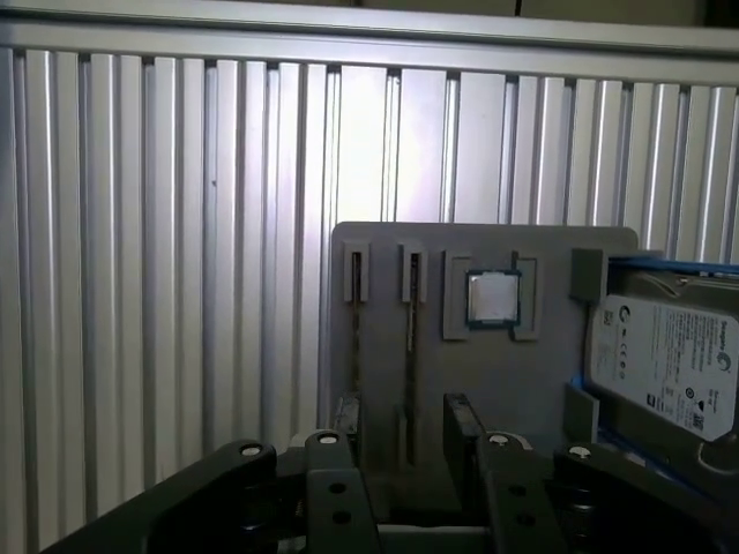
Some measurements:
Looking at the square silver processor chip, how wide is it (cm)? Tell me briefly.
The true width of the square silver processor chip is 3.3 cm.
